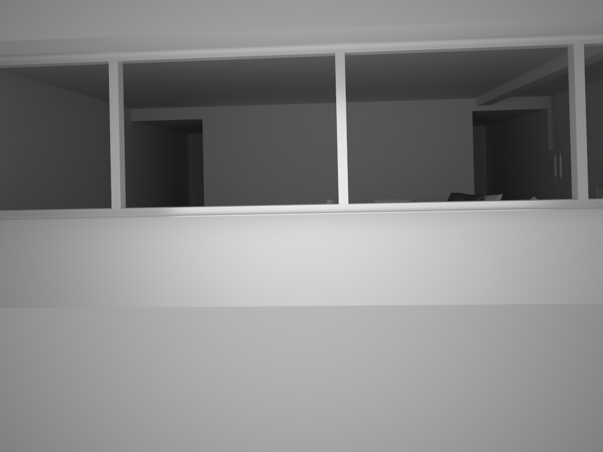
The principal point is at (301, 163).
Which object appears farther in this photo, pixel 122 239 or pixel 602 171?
pixel 602 171

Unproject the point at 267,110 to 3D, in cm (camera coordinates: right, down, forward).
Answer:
(-66, -104, 1010)

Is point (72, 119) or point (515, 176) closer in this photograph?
point (72, 119)

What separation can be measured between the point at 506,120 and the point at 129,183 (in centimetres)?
848

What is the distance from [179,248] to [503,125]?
9.76 m

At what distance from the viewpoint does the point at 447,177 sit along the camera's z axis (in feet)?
32.4

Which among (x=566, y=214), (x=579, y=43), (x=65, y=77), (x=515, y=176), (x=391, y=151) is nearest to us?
(x=579, y=43)

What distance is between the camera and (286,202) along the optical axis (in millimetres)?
10070

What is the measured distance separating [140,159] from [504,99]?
7287 millimetres

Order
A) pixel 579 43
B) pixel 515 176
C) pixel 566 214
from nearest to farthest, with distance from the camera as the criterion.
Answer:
pixel 579 43, pixel 566 214, pixel 515 176

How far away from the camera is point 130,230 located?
4769 millimetres

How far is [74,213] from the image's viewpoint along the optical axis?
4.47 m

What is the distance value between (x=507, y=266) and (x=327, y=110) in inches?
234

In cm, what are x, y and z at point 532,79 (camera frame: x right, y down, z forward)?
(316, -115, 709)

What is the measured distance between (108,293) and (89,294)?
185 millimetres

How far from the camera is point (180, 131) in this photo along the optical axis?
519 inches

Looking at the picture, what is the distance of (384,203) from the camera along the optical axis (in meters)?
4.32

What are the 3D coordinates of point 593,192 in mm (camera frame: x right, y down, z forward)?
(4592, 456, 8160)

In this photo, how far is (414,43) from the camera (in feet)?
14.2

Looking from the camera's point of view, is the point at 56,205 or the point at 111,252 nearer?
the point at 111,252

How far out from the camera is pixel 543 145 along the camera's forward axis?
10.0 metres

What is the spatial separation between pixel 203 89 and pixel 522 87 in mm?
4775

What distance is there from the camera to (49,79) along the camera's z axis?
6.88 meters
